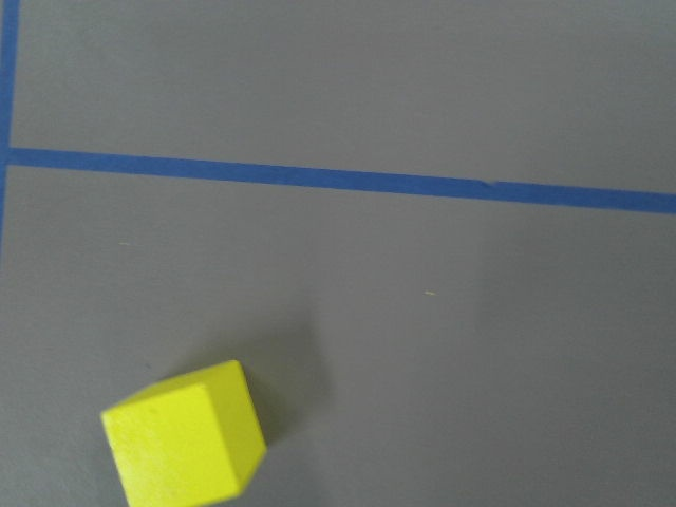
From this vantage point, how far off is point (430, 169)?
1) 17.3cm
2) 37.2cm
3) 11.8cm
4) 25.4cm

4

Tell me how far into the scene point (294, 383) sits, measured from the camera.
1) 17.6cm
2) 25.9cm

2

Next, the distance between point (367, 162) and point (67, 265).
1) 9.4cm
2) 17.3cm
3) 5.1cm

2

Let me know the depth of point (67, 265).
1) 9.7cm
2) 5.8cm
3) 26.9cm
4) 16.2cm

3

